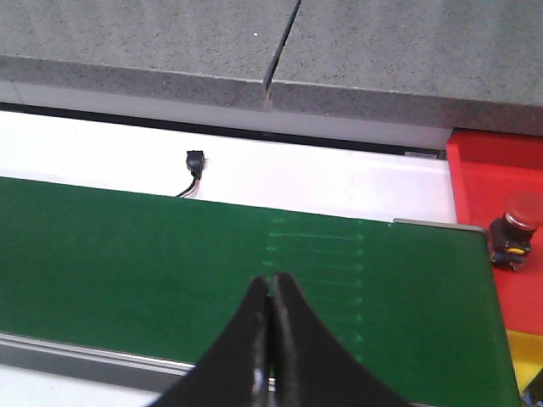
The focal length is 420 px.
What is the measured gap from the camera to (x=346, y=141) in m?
0.546

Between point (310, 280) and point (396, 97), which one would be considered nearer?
point (310, 280)

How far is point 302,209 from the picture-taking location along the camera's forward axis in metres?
0.470

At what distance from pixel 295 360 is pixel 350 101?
43.5 cm

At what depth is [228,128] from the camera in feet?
1.857

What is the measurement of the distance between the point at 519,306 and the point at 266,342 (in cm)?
38.4

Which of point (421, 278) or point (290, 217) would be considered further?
point (290, 217)

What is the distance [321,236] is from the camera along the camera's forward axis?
1.175 feet

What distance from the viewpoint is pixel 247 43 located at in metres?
0.536

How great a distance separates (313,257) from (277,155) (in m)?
0.216

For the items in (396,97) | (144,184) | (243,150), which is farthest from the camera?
(243,150)

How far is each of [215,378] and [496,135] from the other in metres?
0.507

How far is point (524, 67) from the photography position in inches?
19.28

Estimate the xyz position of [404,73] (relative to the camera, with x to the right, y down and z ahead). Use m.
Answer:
(0.156, -0.139, 0.485)

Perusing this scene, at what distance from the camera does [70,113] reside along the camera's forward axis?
0.597 metres

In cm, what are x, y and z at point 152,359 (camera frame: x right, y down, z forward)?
(-8.0, 11.5, 29.1)

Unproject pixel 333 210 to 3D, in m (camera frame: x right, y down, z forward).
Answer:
(0.073, 0.019, 0.467)

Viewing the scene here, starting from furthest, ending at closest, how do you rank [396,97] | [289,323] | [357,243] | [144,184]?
[144,184], [396,97], [357,243], [289,323]

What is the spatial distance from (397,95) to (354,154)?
0.098m

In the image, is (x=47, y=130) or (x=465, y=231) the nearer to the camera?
(x=465, y=231)

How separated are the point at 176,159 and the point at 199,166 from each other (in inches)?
1.62

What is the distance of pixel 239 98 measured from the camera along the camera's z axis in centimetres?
49.8

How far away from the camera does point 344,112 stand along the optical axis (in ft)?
1.603
